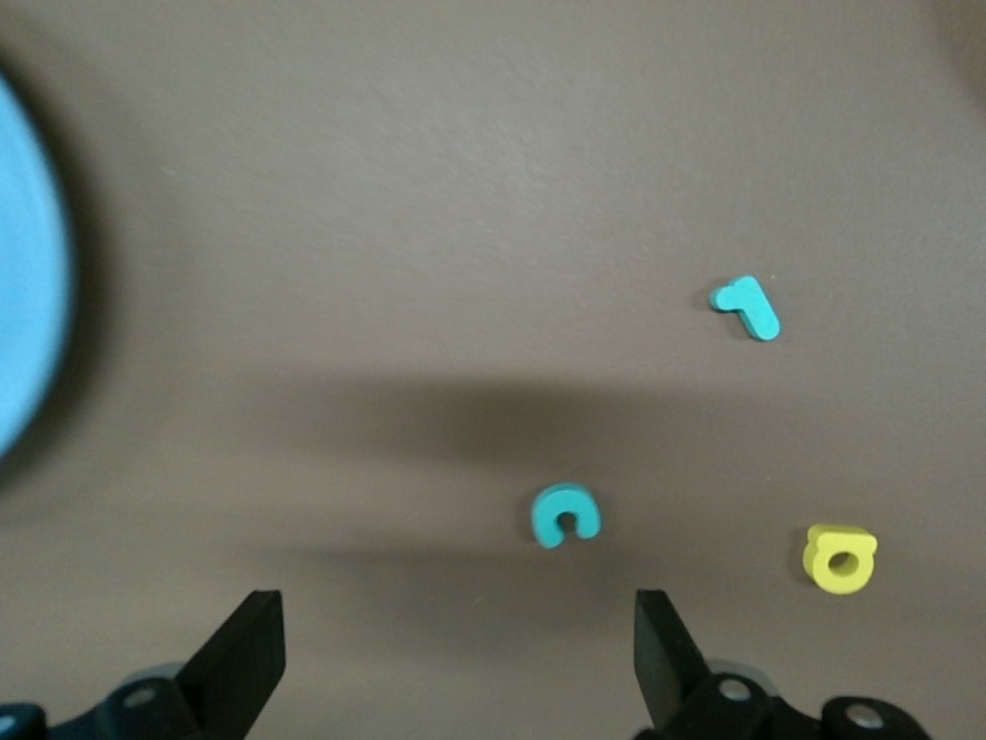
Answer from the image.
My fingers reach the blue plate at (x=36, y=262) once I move 14.4 centimetres left, 9.7 centimetres up and 4.2 centimetres forward.
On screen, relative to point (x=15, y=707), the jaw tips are higher.
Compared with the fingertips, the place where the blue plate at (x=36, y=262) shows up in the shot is higher.
